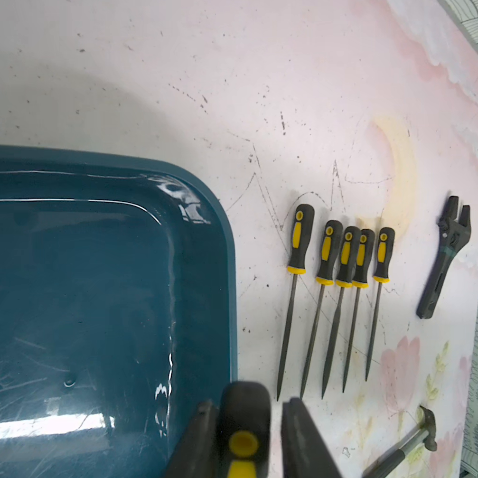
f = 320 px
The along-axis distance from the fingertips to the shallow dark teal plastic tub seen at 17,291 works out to 0.09 m.
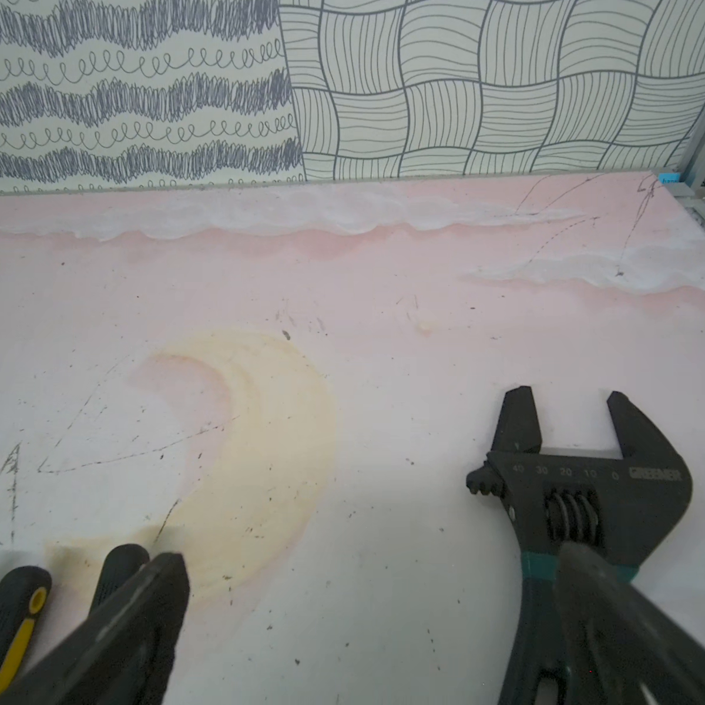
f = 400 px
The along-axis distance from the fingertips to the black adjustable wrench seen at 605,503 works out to 0.06 m.
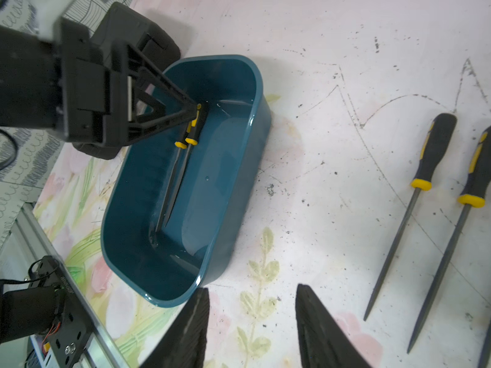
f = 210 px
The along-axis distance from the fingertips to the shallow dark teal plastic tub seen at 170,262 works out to 0.13 m.
